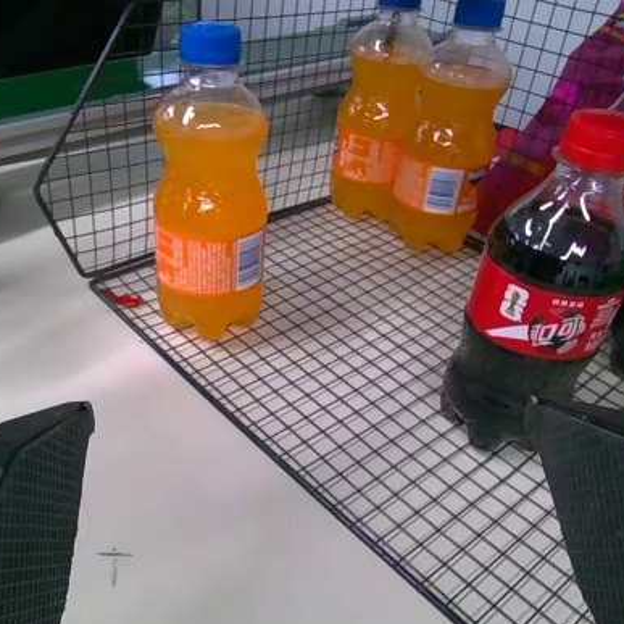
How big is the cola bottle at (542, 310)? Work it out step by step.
Real size: about 15.2 cm
Opposite edges: (501, 444), (606, 110)
Size in the image = sqrt((606 - 501)^2 + (444 - 110)^2) = 350 px
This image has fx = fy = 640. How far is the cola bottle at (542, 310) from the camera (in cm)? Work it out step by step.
Depth = focal length * real size / size in the image = 640 * 15.2 / 350 = 27.8 cm
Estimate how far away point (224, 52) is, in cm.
29.7
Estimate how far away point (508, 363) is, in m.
0.285
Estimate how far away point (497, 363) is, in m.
0.288
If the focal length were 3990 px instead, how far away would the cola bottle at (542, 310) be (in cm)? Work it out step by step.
Depth = focal length * real size / size in the image = 3990 * 15.2 / 350 = 173.3 cm
